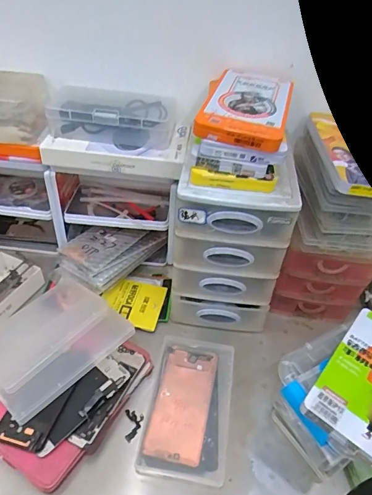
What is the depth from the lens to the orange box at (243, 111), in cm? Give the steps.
Opposite edges: (195, 115), (284, 134)
Physical size across the view ≈ 11.6 cm
Size in the image = sqrt((284 - 195)^2 + (134 - 115)^2) = 91 px
Focal length ≈ 380 px
Depth = focal length * physical size / size in the image = 380 * 11.6 / 91 = 48.4 cm
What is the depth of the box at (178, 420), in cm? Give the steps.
Opposite edges: (202, 341), (179, 480)
Physical size across the view ≈ 19.3 cm
Size in the image = sqrt((202 - 179)^2 + (480 - 341)^2) = 141 px
Depth = focal length * physical size / size in the image = 380 * 19.3 / 141 = 52.0 cm
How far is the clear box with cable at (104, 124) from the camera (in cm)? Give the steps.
Opposite edges: (47, 111), (174, 128)
Physical size across the view ≈ 19.5 cm
Size in the image = sqrt((174 - 47)^2 + (128 - 111)^2) = 128 px
Depth = focal length * physical size / size in the image = 380 * 19.5 / 128 = 57.9 cm
